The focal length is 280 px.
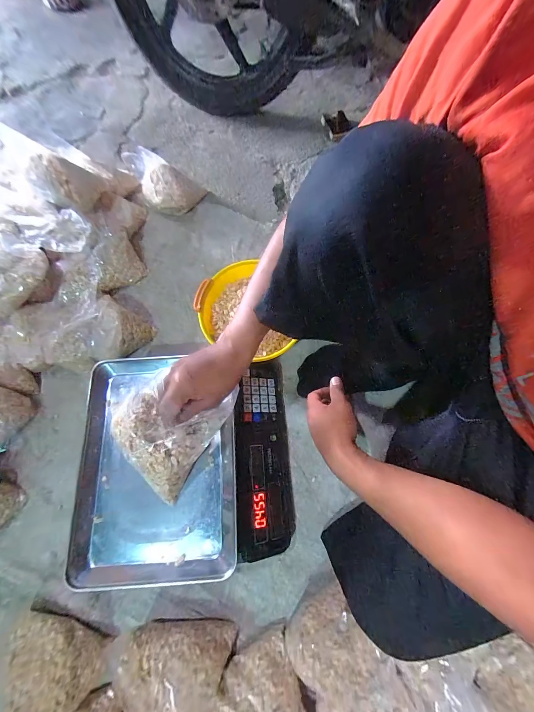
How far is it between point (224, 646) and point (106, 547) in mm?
232

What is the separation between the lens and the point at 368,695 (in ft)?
1.237

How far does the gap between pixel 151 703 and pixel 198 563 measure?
17.4cm

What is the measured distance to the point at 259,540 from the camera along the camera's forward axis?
432mm

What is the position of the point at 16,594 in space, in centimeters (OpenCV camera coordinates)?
(-41.6, 39.7, 46.2)

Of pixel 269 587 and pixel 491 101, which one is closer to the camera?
pixel 491 101

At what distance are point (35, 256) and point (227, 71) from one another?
3.439 feet

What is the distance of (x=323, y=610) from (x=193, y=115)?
3.976 feet

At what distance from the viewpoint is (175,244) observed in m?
0.694

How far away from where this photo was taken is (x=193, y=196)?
2.356ft

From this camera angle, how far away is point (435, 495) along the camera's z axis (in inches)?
12.51

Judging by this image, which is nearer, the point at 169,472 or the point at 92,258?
the point at 169,472

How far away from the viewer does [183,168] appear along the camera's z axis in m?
0.767

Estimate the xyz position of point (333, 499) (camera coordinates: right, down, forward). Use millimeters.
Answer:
(121, 262, 506)

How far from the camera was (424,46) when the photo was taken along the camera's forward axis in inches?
7.49

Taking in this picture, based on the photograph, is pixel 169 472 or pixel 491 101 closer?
pixel 491 101

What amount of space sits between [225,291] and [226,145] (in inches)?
20.81

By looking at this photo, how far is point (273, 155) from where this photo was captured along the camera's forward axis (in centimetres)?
78.4

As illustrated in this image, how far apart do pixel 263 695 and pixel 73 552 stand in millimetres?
327

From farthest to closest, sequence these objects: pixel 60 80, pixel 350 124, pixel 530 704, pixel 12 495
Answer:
1. pixel 60 80
2. pixel 350 124
3. pixel 12 495
4. pixel 530 704

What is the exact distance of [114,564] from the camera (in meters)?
0.396

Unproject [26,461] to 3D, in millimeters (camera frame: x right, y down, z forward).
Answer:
(-463, 202, 534)

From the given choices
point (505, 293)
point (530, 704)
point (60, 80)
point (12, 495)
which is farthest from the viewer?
point (60, 80)
